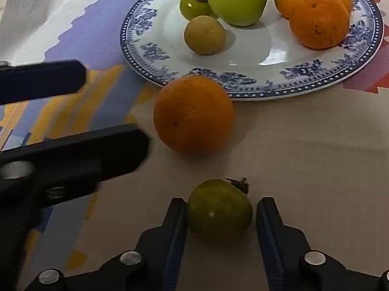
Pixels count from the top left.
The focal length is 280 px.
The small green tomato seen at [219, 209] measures 0.027 metres across.
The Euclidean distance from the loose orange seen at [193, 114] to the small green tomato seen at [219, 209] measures 0.045 metres.
